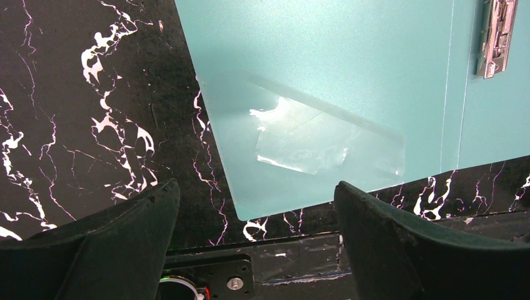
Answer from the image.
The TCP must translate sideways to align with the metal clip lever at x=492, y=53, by 0.216 meters right.
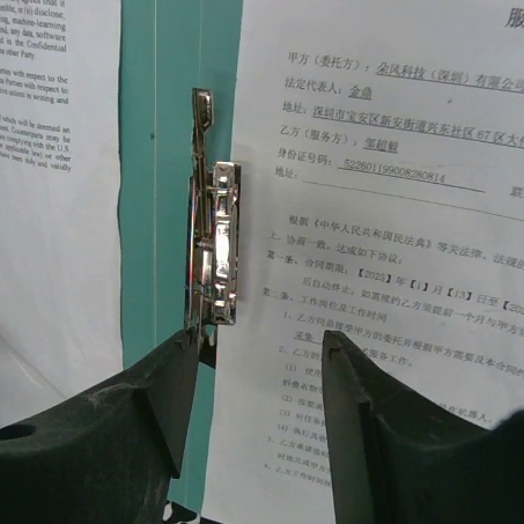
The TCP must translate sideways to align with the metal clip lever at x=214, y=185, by 0.020 meters left.
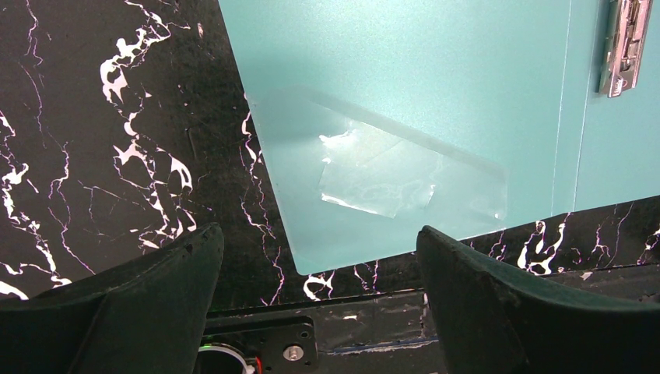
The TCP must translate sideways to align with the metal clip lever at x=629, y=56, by 0.223 meters right.
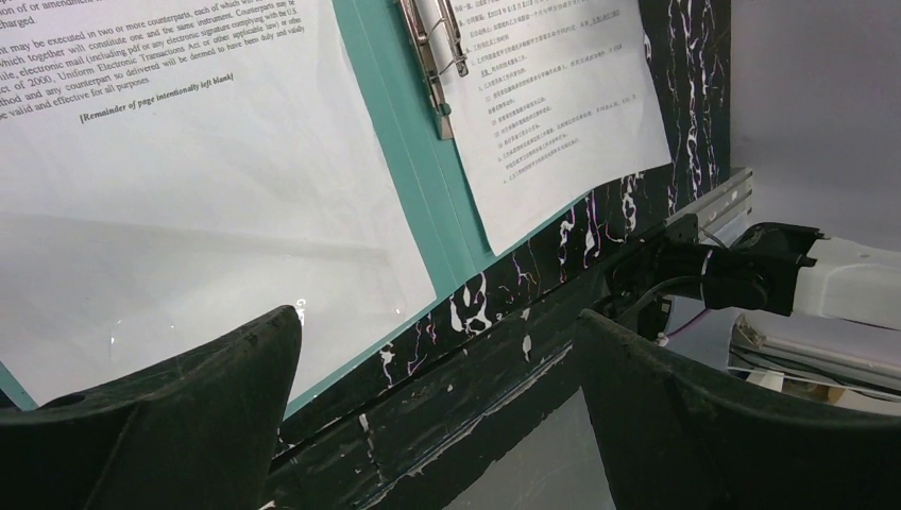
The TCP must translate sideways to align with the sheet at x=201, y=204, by 0.118 meters left.
